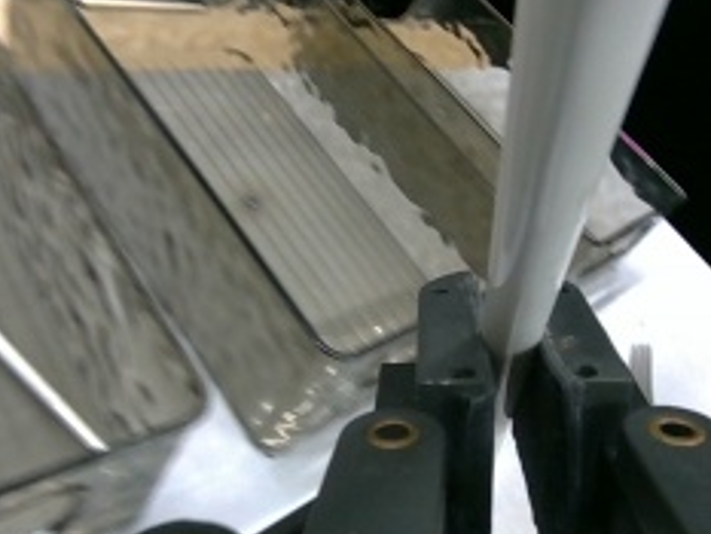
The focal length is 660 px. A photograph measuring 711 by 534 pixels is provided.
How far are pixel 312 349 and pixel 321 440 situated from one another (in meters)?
0.08

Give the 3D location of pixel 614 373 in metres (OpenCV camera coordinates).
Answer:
(0.031, 0.013, 0.076)

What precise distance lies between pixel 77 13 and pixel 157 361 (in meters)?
0.16

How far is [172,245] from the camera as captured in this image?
28.5 centimetres

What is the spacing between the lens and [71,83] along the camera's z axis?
1.032ft

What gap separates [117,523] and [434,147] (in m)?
0.23

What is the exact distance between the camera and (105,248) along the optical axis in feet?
0.75

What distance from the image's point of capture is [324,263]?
363mm

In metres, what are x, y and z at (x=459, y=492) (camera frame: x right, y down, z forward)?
(0.012, 0.027, 0.077)

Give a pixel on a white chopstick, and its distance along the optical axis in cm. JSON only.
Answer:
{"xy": [572, 111], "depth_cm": 5.2}

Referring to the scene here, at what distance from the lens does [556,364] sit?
0.08m

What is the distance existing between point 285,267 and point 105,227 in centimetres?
13.1

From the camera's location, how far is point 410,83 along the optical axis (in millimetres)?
400

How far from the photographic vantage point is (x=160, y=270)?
0.30m

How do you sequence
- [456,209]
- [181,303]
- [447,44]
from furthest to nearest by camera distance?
1. [447,44]
2. [456,209]
3. [181,303]

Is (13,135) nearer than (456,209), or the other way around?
(13,135)

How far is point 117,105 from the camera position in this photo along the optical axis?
0.29 meters

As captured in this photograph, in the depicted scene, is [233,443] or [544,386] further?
[233,443]
